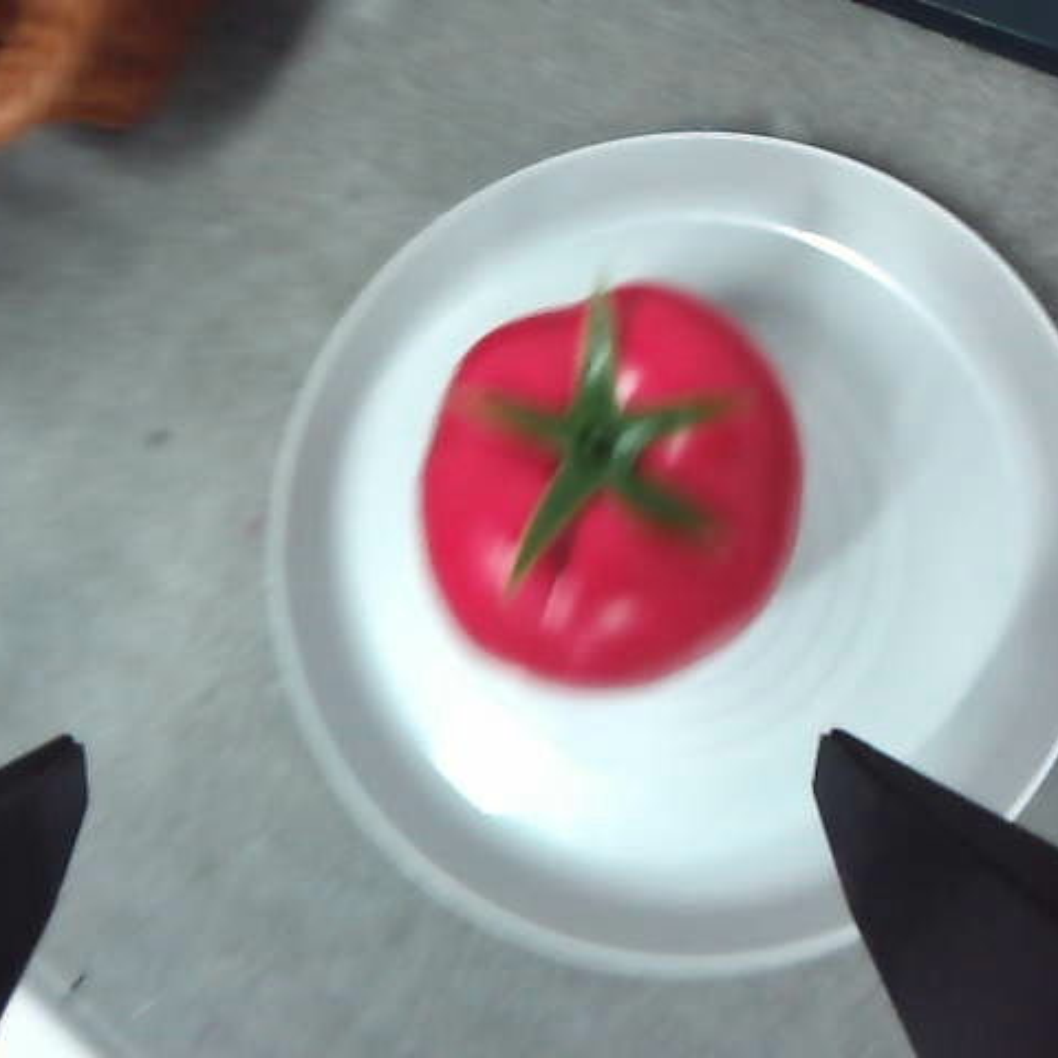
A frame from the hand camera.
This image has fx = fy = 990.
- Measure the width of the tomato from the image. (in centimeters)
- About 7.3 centimeters
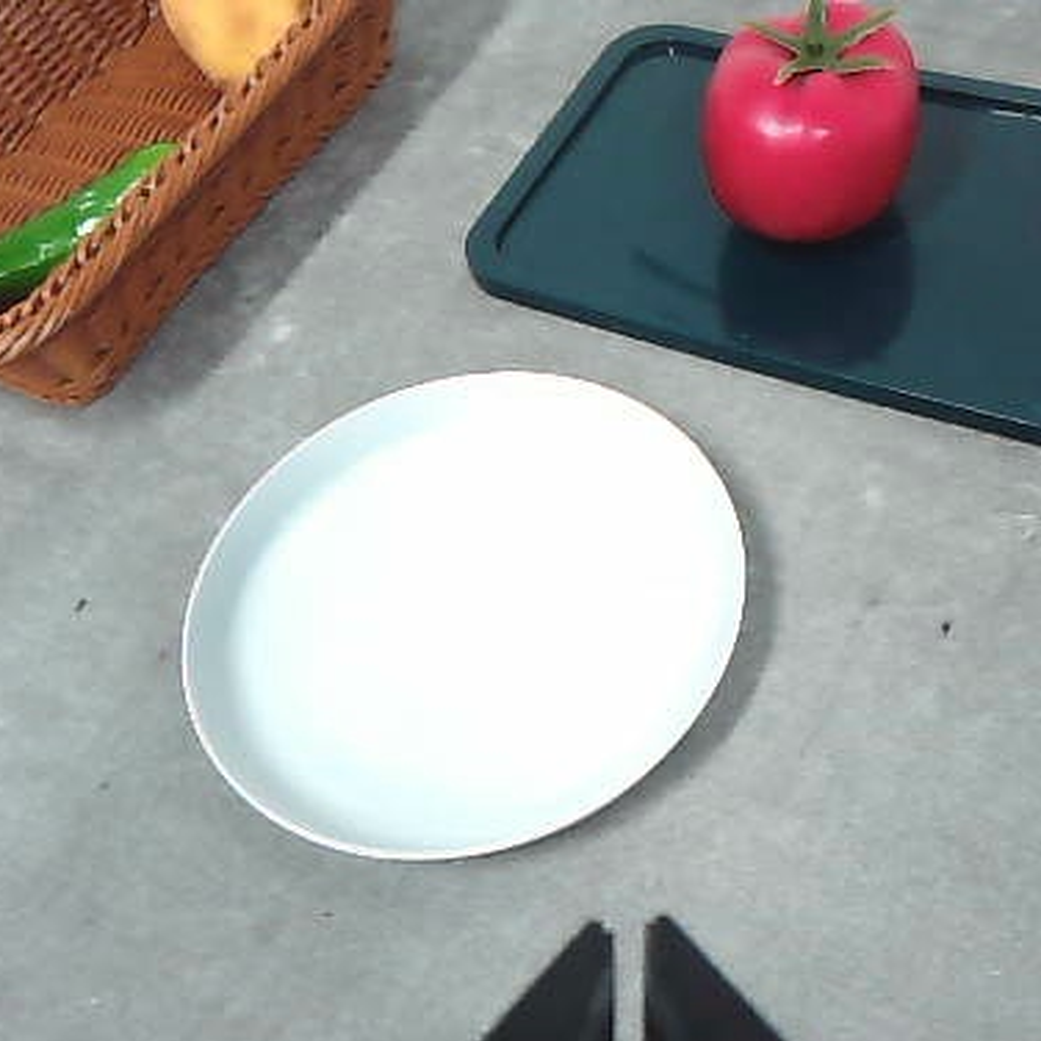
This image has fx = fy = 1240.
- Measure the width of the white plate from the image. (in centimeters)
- About 18.4 centimeters
